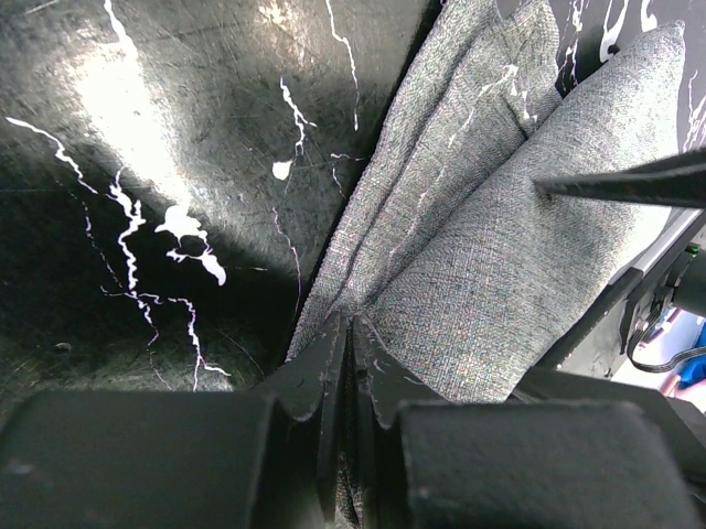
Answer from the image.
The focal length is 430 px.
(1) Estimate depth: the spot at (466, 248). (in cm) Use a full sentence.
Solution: The photo places the spot at (466, 248) at a depth of 15.0 centimeters.
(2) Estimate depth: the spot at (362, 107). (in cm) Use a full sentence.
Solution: The photo places the spot at (362, 107) at a depth of 13.0 centimeters.
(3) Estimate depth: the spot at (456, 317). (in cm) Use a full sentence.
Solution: The photo places the spot at (456, 317) at a depth of 14.2 centimeters.
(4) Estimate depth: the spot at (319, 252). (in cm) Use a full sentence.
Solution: The photo places the spot at (319, 252) at a depth of 13.9 centimeters.
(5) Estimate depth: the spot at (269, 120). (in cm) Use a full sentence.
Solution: The photo places the spot at (269, 120) at a depth of 11.3 centimeters.
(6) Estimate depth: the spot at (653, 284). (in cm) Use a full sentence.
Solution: The photo places the spot at (653, 284) at a depth of 39.3 centimeters.
